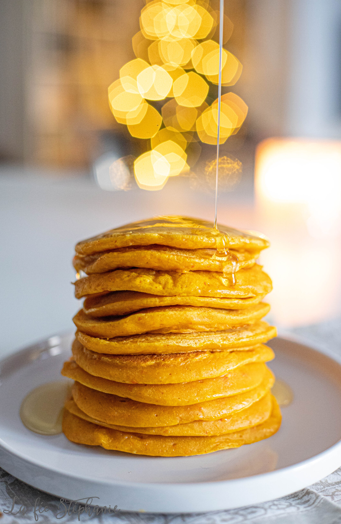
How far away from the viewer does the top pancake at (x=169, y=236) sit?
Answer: around 32.8 cm
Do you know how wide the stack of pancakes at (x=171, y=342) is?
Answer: around 9.8 cm
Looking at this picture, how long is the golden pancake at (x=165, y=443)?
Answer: around 10.1 cm
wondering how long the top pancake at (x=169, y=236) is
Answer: around 9.4 cm
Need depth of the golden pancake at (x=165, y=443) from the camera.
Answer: around 32.5 cm
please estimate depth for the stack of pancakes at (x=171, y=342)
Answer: around 32.7 cm
